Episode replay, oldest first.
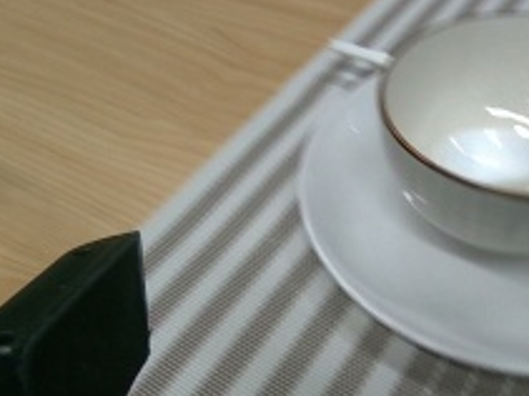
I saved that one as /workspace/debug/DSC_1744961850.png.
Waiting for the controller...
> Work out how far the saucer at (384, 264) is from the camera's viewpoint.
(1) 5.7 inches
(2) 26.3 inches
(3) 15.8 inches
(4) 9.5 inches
(4)
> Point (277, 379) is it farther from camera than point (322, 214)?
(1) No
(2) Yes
(1)
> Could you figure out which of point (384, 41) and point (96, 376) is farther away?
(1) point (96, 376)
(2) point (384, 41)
(2)
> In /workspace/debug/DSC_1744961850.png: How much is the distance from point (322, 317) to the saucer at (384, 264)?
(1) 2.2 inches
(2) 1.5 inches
(2)
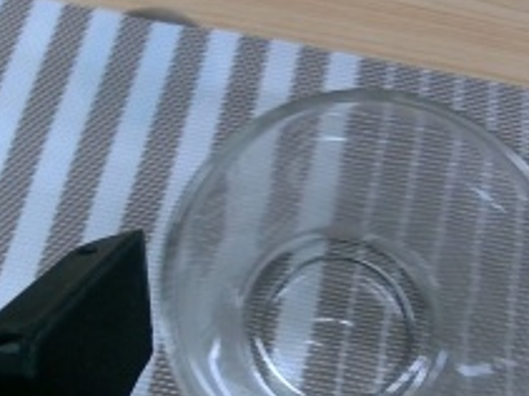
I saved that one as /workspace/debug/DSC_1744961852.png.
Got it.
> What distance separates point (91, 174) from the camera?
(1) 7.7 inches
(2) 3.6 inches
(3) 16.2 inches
(1)
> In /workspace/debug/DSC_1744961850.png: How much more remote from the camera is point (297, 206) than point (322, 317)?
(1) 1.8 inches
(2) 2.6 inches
(1)
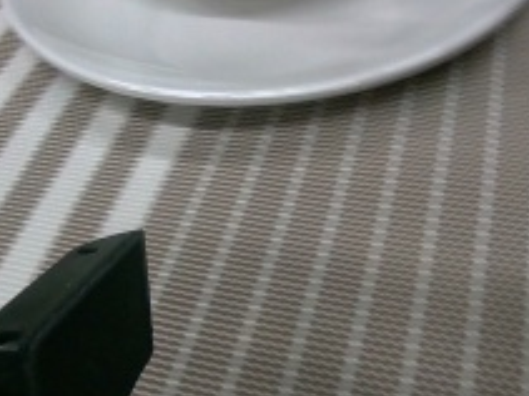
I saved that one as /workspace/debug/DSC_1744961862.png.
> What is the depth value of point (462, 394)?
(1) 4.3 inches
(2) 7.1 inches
(1)
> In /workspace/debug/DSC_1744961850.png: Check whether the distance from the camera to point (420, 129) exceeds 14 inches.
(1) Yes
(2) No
(2)
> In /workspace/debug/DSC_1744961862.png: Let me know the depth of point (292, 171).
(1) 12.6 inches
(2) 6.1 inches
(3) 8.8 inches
(2)
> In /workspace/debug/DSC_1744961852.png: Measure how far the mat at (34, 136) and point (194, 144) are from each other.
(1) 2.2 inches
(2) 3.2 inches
(1)
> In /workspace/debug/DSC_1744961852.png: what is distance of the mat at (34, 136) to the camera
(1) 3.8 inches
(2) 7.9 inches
(2)
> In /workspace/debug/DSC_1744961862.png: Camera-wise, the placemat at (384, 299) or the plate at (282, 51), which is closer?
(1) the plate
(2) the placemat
(2)
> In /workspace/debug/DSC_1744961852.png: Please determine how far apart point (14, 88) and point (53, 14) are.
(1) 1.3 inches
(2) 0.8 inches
(1)
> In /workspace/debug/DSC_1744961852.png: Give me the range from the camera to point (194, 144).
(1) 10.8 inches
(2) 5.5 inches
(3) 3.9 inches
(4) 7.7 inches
(4)
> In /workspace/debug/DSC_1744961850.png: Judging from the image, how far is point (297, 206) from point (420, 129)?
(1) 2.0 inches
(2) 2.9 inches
(2)
